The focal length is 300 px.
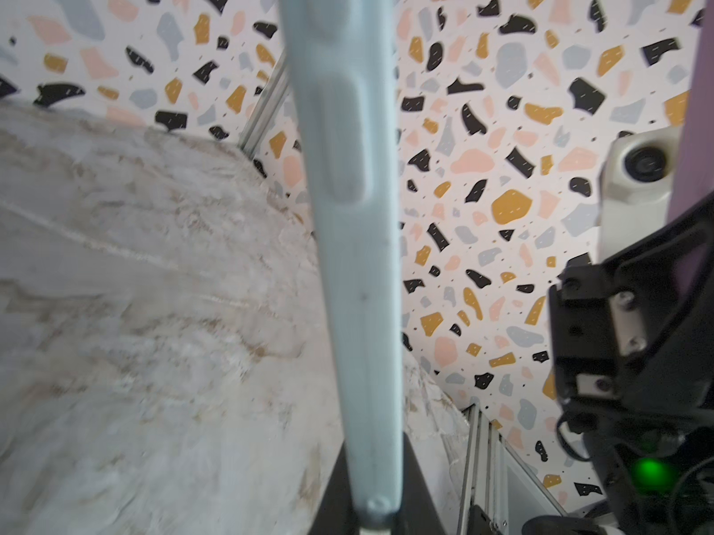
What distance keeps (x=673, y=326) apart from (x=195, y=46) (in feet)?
2.09

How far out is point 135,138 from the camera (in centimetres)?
46.7

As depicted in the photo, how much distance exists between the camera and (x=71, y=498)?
196 mm

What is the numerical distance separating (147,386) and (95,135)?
0.34m

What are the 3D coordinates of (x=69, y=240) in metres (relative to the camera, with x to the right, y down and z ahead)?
(-0.278, -0.024, 0.308)

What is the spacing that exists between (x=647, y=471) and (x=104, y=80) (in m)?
0.70

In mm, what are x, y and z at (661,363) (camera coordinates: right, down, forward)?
(111, 33, 102)

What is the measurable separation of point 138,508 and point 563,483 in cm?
72.2

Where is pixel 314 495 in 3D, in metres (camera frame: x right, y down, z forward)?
(-0.041, 0.212, 0.291)

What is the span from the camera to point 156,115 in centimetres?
53.4

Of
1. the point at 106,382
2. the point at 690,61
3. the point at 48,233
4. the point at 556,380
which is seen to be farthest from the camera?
the point at 690,61

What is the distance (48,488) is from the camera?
19.4 cm

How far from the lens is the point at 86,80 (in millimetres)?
435

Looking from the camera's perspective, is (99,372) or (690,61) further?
(690,61)

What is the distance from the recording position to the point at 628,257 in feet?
0.42

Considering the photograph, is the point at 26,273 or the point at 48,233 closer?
the point at 26,273

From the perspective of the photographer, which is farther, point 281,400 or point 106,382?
point 281,400

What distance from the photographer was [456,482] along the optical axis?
0.43m

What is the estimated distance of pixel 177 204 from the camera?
17.09 inches

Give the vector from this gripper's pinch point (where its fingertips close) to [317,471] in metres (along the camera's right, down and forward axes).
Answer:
(-0.044, 0.145, 0.217)

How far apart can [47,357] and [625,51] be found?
766mm

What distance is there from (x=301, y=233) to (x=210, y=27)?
12.85 inches

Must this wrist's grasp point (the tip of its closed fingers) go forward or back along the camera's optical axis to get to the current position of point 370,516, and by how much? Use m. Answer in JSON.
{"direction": "back", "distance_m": 0.028}

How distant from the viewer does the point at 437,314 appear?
0.62 m

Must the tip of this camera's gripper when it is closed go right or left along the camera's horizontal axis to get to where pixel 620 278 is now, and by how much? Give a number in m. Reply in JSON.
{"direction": "right", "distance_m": 0.117}

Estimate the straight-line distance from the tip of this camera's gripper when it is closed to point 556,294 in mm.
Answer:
132

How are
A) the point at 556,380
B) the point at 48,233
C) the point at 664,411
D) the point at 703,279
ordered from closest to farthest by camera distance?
the point at 703,279, the point at 664,411, the point at 556,380, the point at 48,233
